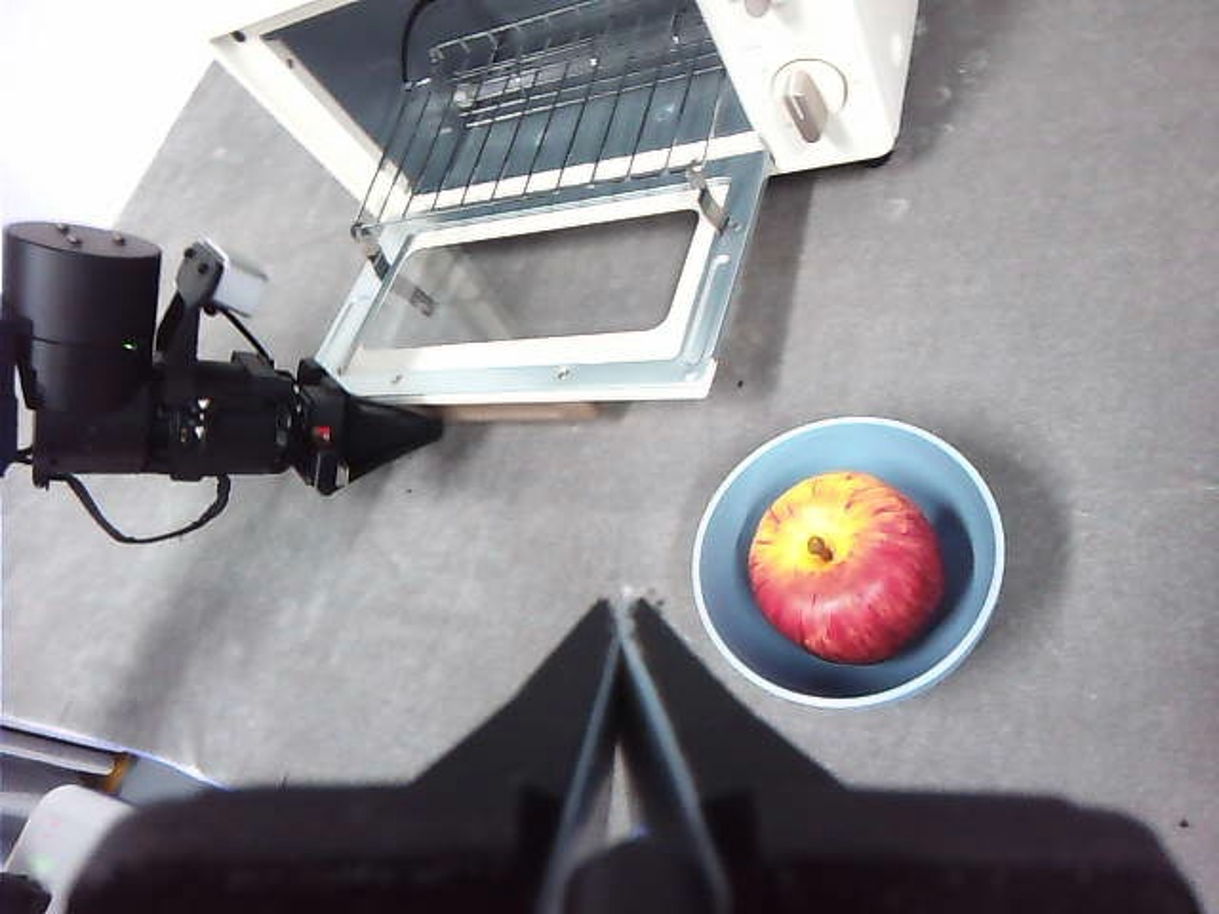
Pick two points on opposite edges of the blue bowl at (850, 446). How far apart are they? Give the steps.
Actual span ≈ 11.9 cm
Edges: (813, 702), (883, 420)
Span in the image = √((883 − 813)² + (702 − 420)²) = 291 px
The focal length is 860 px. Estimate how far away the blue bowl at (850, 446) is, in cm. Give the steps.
Distance = focal length × actual span ÷ span in the image = 860 × 11.9 ÷ 291 = 35.2 cm
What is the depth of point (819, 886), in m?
0.053
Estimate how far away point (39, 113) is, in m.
1.037
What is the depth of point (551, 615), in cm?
45.0
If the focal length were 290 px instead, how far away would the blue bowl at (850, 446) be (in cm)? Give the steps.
Distance = focal length × actual span ÷ span in the image = 290 × 11.9 ÷ 291 = 11.9 cm
